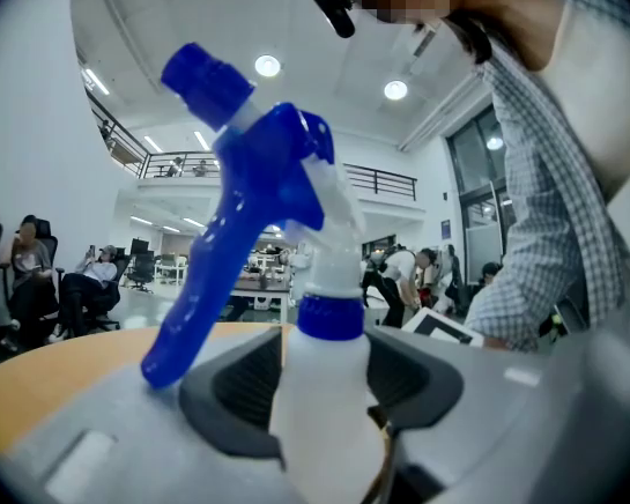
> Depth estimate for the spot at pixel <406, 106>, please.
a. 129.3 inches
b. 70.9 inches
a
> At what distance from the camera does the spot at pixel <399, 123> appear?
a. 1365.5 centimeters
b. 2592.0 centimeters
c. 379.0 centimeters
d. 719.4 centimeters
c
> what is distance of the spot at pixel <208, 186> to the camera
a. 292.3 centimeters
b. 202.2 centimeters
a
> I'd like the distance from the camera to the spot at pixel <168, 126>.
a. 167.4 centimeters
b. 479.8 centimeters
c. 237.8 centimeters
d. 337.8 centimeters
d
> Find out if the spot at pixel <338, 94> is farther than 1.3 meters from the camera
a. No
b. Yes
b
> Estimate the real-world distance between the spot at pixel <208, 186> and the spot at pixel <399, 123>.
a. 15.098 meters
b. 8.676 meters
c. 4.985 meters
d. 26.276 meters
c
